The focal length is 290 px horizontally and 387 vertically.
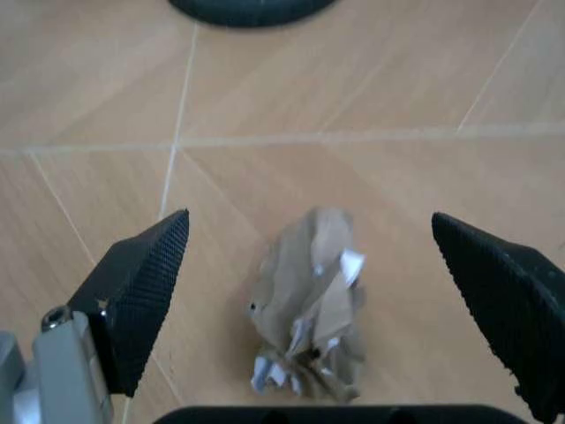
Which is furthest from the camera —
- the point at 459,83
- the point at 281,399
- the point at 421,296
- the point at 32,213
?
the point at 459,83

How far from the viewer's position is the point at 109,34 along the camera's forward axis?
20.49 inches

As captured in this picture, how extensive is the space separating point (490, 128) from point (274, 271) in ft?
1.188

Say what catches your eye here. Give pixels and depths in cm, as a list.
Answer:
- brown paper ball (311, 305): 20.0 cm

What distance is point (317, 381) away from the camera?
214 mm

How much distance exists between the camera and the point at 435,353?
27.5 centimetres

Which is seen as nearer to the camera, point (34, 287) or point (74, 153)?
point (34, 287)

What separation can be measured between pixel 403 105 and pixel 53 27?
636 millimetres

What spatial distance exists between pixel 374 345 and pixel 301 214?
5.33 inches

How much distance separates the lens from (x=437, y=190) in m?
0.357

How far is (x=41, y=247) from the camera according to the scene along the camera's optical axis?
332mm

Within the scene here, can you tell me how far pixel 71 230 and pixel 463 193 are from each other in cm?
48.3

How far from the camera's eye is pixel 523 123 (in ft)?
1.325

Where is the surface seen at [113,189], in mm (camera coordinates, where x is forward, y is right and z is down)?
(367, -217, -23)

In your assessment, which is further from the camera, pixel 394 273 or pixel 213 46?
pixel 213 46

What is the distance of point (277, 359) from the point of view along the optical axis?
21.2cm

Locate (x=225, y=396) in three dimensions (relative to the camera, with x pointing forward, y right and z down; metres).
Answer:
(0.263, -0.051, 0.127)

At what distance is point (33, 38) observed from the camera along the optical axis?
51.8 cm
